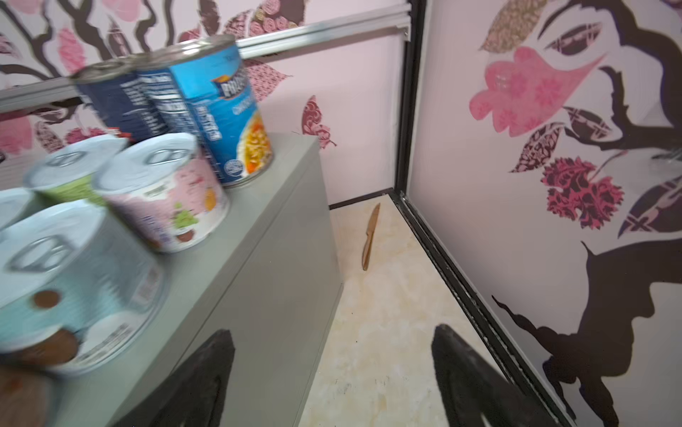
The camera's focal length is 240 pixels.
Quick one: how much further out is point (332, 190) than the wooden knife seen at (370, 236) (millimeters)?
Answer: around 126 mm
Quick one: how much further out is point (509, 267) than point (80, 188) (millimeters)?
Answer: around 246 mm
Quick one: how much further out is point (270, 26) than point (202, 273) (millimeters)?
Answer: around 292 mm
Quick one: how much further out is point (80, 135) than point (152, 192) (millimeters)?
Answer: around 344 mm
